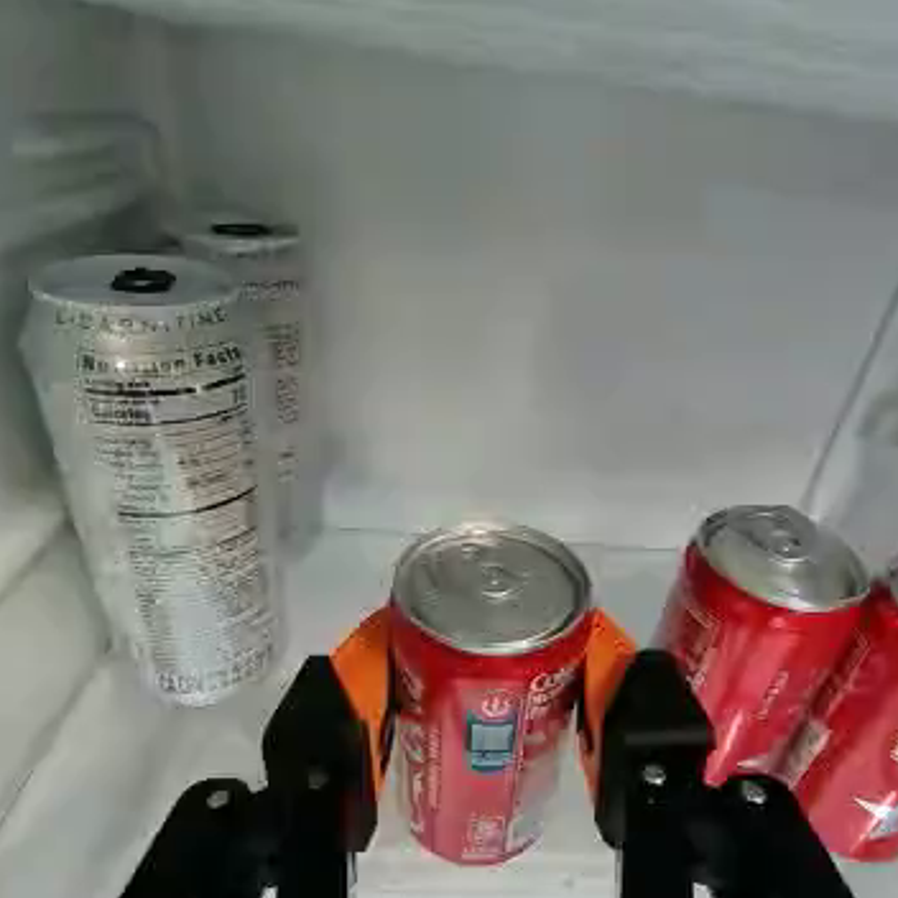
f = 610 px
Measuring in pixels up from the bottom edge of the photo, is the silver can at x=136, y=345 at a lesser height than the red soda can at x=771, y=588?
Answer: no
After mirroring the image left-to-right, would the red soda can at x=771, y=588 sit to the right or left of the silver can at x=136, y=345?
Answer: left
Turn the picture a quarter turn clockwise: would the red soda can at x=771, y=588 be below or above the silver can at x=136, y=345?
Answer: below
